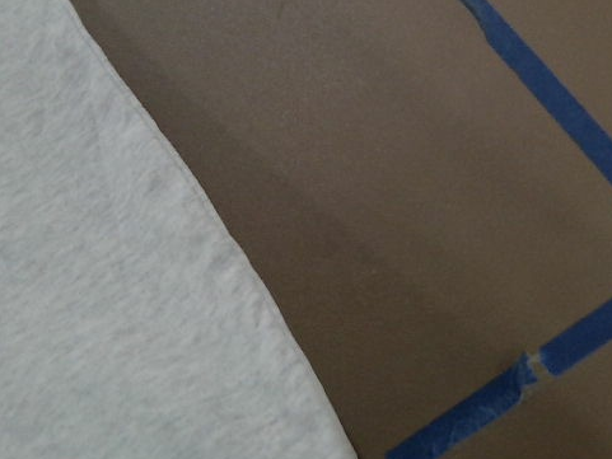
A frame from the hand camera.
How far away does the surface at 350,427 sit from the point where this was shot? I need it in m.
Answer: The surface at 350,427 sits about 0.196 meters away.
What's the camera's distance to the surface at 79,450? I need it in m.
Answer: Around 0.203 meters.
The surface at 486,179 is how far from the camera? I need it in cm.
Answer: About 20.3 centimeters.
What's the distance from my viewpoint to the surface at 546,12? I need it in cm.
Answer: Approximately 21.0 centimeters.
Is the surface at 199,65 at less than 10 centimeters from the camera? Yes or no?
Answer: no
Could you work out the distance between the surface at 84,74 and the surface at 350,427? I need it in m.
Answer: The distance is about 0.173 meters.
